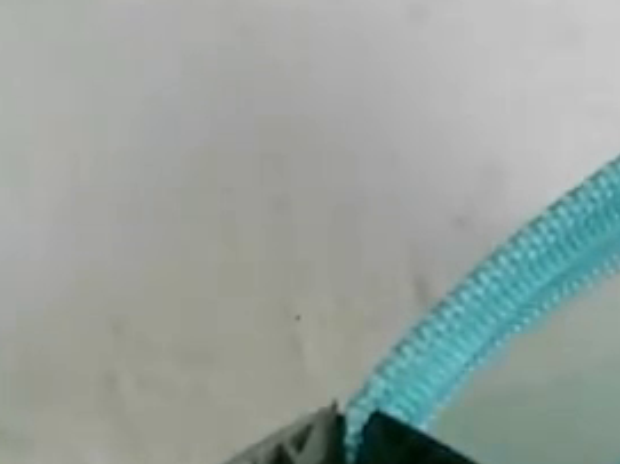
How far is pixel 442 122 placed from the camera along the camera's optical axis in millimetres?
335

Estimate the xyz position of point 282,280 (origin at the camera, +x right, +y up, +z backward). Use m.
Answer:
(-0.009, -0.015, -0.326)

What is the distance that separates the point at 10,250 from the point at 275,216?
0.085m

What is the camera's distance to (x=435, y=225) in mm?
324

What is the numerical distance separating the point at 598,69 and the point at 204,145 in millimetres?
132

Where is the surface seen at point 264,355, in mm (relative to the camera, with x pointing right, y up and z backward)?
(-14, -38, -319)

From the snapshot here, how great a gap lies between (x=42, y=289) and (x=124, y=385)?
0.137 ft

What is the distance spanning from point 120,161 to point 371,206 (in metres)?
0.084

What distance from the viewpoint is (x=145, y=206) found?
339 mm

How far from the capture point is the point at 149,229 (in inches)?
13.25

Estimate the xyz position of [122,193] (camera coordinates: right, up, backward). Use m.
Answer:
(-0.060, 0.013, -0.341)

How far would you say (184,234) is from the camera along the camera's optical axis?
33.5cm

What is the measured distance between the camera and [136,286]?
0.331 m

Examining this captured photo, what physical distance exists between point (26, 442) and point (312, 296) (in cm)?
9.6

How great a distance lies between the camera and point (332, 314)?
32.0 centimetres

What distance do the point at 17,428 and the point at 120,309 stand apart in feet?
0.152

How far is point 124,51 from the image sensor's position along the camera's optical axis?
35.6cm

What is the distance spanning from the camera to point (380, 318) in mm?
317
